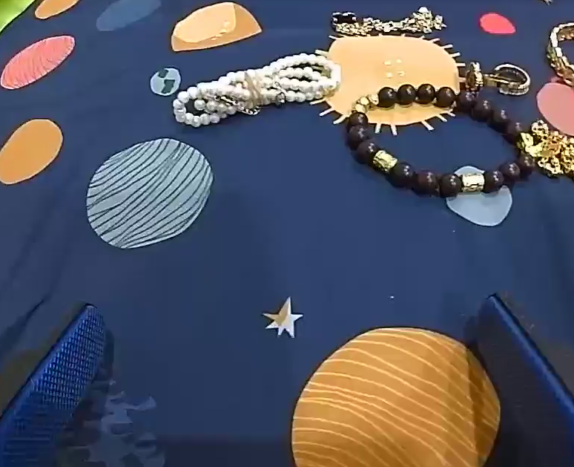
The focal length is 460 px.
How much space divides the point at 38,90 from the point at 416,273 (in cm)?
19.8

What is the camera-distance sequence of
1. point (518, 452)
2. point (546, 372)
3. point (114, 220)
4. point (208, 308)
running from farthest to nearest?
point (114, 220), point (208, 308), point (518, 452), point (546, 372)

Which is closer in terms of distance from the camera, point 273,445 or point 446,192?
point 273,445

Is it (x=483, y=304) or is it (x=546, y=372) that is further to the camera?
(x=483, y=304)

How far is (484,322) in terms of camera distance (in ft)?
0.36

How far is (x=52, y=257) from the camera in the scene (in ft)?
0.47

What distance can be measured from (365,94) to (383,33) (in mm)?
50

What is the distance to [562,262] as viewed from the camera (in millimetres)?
127

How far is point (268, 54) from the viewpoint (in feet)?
0.64

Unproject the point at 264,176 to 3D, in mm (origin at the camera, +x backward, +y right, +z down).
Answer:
(-157, -8, -20)

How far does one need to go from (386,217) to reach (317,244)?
0.02 meters

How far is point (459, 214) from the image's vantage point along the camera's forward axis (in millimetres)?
141

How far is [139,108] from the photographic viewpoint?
0.18 meters

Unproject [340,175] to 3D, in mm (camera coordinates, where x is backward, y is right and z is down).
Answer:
(-154, 18, -20)

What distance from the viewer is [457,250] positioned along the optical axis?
0.13m

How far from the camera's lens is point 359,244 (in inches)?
5.47

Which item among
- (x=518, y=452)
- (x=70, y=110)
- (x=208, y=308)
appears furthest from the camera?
(x=70, y=110)

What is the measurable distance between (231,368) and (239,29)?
0.16 metres

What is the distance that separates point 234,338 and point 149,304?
0.095 feet

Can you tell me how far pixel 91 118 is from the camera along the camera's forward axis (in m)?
0.18

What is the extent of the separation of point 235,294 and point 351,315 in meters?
0.03

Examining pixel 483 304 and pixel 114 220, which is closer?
pixel 483 304

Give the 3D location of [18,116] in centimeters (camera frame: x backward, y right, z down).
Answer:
(-19.0, -13.2, -5.3)
